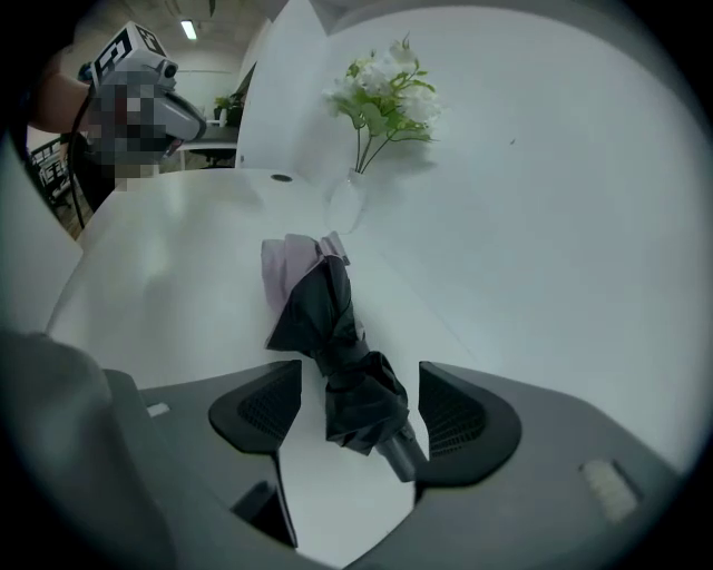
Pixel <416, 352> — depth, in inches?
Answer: 8.3 in
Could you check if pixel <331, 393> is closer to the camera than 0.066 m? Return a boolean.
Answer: false
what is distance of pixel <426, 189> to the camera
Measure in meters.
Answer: 0.245 m
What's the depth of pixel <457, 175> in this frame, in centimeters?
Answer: 20.3 cm
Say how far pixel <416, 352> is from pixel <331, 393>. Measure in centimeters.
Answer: 13.7 cm
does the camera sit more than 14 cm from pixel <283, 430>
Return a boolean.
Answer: false
